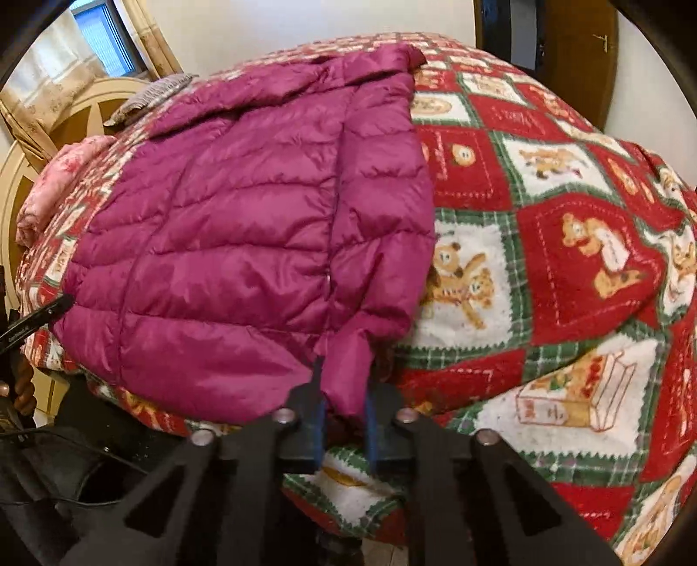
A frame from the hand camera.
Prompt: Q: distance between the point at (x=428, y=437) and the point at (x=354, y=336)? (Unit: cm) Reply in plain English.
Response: 5.1 cm

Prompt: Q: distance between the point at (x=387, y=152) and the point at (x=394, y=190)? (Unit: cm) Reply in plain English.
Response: 3.4 cm

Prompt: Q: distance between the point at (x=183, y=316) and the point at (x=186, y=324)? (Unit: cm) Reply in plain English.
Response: 0.6 cm

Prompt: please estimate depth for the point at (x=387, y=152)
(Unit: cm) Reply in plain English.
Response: It's about 14.2 cm away.

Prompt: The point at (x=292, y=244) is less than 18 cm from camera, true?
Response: yes

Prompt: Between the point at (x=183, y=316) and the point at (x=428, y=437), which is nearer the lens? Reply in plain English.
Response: I'd say the point at (x=428, y=437).

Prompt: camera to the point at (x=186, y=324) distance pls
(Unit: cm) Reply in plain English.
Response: Close to 12.7 cm.

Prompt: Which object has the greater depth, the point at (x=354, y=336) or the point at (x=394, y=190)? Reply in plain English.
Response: The point at (x=394, y=190), I'd say.

